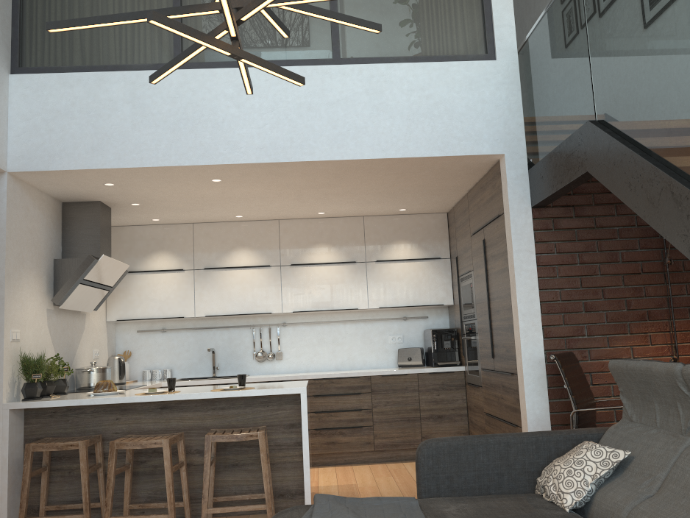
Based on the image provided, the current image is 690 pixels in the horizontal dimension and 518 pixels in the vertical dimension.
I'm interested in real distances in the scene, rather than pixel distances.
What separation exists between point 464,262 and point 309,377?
5.92ft

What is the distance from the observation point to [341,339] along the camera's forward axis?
679cm

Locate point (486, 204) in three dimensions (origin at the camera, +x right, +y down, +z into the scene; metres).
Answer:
(1.12, -0.43, 5.17)

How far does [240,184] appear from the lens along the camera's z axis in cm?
511

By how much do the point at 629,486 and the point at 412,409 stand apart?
3.64 m

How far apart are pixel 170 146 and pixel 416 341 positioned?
3430 millimetres

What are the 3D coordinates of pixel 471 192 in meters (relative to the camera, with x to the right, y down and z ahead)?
(1.10, -0.58, 5.65)

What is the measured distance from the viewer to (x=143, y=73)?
4.60 meters

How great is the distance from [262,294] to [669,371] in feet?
14.6

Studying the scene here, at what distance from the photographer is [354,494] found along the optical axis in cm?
489

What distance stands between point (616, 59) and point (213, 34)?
223 centimetres

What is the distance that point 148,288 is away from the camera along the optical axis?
647 cm

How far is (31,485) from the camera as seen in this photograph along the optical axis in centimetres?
442

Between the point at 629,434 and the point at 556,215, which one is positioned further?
the point at 556,215

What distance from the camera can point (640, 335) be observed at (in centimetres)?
450

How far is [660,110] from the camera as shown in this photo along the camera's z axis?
2.92 meters

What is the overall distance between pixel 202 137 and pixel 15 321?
180 centimetres

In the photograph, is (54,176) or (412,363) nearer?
(54,176)

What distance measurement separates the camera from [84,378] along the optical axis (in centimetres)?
538

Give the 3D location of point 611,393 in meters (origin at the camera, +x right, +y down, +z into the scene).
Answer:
(1.82, 0.92, 4.44)

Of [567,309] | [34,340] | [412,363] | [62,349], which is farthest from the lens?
[412,363]

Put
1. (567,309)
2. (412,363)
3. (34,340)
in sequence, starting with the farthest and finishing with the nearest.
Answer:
(412,363) > (34,340) > (567,309)

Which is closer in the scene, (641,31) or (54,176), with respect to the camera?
(641,31)
